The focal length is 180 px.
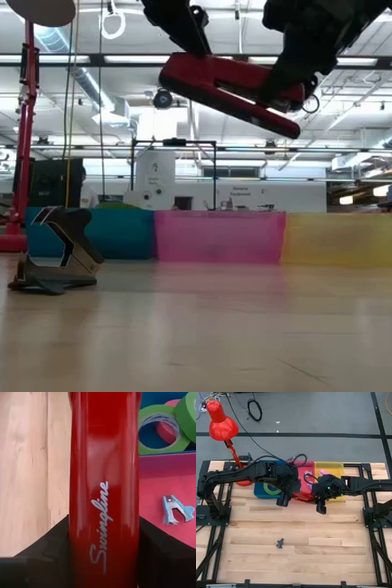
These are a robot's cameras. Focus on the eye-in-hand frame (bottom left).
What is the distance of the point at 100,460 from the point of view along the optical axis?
0.07 m

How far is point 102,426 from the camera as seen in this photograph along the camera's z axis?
0.08m

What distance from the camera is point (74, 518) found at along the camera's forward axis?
7.3 centimetres

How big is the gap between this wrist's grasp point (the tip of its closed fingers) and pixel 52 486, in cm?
24.0

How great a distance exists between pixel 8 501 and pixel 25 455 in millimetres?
104

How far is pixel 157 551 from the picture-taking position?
0.07 metres

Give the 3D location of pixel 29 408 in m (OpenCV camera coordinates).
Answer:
(-0.168, -0.198, 0.416)

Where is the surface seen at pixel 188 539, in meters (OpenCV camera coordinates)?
(0.149, 0.083, 0.305)

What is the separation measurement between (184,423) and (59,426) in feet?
0.83

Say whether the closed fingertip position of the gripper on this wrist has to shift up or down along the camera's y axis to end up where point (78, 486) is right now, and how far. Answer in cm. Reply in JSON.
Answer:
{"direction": "up", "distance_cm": 2.1}

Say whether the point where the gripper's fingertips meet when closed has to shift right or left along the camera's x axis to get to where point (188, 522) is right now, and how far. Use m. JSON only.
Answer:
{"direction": "right", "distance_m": 0.154}

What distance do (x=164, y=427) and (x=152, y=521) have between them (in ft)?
0.65

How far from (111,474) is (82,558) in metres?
0.04

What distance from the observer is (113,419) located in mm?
78

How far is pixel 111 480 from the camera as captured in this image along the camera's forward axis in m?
0.07

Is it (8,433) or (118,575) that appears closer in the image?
(118,575)

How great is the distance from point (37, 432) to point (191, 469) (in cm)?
32.5

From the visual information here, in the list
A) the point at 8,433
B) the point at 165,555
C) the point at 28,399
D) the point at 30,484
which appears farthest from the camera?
the point at 28,399

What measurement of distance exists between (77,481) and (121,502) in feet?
0.07

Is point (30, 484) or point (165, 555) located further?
point (30, 484)

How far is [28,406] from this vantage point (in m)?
0.42

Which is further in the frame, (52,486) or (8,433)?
(8,433)

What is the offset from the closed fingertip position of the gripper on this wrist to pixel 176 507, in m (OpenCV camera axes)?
(0.131, 0.011, 0.200)

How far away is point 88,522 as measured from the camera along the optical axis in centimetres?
7.0

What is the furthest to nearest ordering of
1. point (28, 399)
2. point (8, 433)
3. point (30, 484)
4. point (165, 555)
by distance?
1. point (28, 399)
2. point (8, 433)
3. point (30, 484)
4. point (165, 555)

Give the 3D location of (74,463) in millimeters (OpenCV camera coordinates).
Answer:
(-10, -12, 77)

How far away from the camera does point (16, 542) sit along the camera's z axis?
0.930 ft
